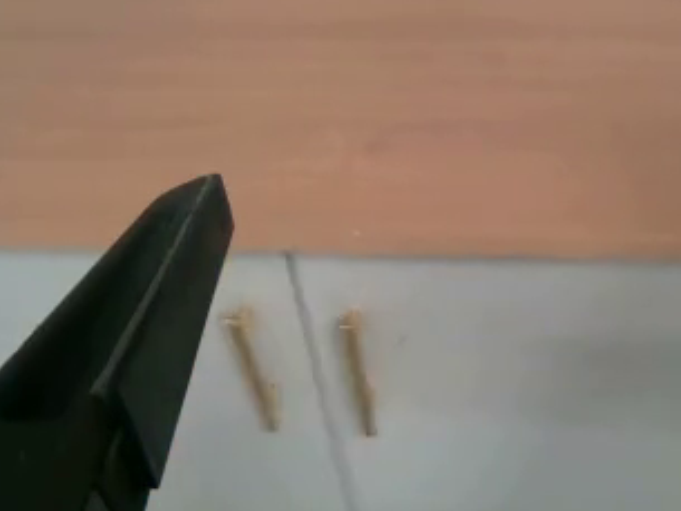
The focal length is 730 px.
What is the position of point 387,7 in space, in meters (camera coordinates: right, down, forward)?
(0.044, -0.229, 0.660)

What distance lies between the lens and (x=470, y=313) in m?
0.505

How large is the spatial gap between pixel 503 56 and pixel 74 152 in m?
0.337

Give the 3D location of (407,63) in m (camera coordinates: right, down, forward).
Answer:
(0.056, -0.157, 0.587)

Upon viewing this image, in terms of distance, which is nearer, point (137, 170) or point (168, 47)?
point (137, 170)

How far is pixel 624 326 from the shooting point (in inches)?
19.46

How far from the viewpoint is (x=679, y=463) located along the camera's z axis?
64.5cm

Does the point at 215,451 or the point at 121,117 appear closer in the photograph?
the point at 121,117

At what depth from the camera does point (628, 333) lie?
1.644 ft

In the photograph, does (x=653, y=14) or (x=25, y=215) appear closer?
(x=25, y=215)

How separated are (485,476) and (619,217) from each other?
0.368m

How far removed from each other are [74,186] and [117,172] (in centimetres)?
2.8

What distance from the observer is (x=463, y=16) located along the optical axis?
639 mm

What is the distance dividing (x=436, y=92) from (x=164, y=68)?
0.229 m

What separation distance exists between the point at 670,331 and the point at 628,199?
114 mm

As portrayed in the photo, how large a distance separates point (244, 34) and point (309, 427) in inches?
13.96

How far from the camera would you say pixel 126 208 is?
0.493 m

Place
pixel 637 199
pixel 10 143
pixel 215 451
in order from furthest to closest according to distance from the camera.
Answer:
1. pixel 215 451
2. pixel 10 143
3. pixel 637 199

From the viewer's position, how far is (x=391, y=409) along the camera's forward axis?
2.059ft

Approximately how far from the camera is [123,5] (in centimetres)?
70.9

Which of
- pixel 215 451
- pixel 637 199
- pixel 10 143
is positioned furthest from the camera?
pixel 215 451

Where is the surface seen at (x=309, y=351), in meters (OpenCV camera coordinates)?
(-0.022, 0.073, 0.569)

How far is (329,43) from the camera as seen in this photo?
0.621m
